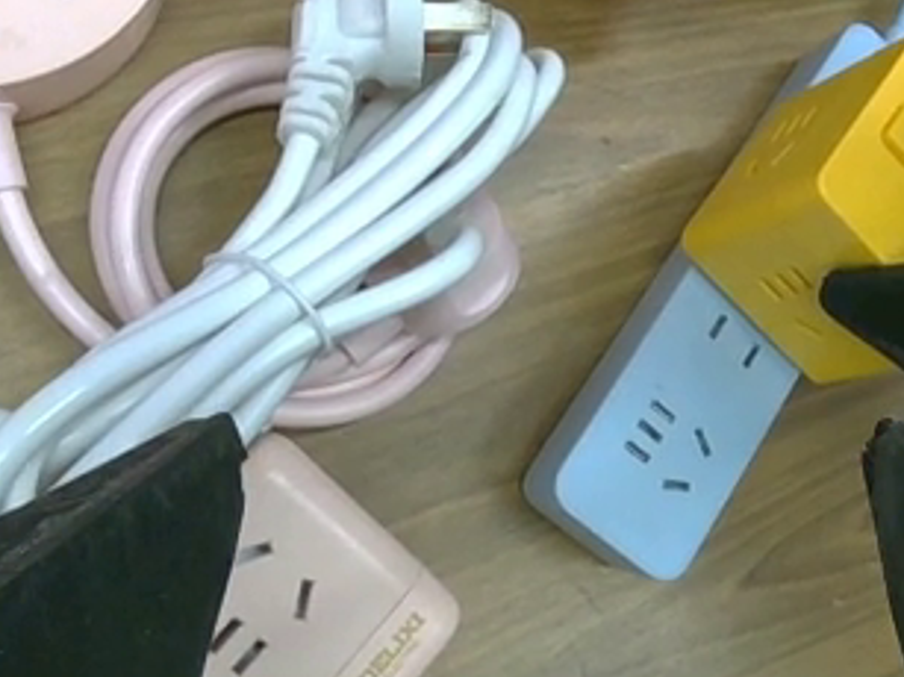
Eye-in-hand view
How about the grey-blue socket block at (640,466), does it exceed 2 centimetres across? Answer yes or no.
yes
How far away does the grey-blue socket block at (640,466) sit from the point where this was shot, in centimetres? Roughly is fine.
29 centimetres
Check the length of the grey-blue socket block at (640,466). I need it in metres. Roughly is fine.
0.07 metres
